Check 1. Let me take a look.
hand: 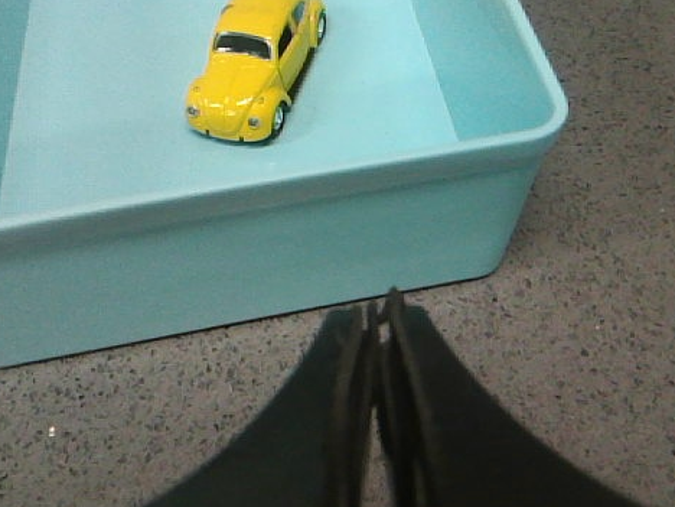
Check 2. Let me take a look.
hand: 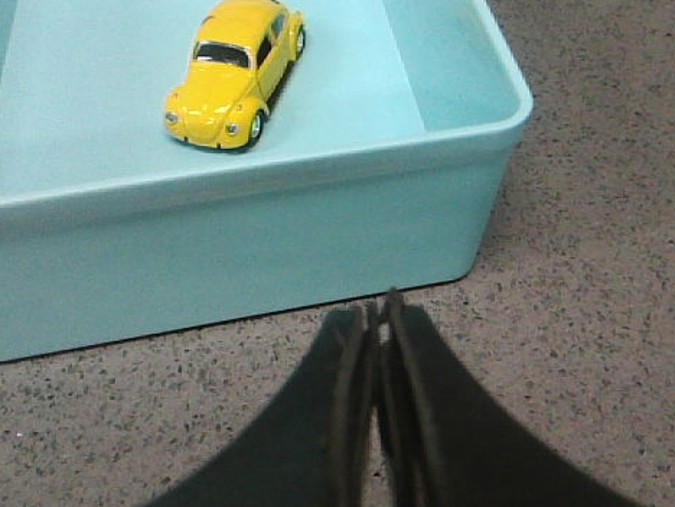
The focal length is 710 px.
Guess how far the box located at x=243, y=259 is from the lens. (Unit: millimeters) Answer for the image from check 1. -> 248
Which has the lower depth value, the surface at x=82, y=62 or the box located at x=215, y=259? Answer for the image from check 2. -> box located at x=215, y=259
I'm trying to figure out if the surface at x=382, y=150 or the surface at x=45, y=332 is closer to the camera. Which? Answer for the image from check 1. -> surface at x=45, y=332
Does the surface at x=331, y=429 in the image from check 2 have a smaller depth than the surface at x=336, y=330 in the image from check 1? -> yes
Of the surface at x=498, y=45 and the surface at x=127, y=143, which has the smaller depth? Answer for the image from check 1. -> surface at x=498, y=45
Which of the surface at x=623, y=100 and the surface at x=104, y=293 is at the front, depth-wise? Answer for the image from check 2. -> surface at x=104, y=293
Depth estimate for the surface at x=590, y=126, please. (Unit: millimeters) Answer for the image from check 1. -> 341
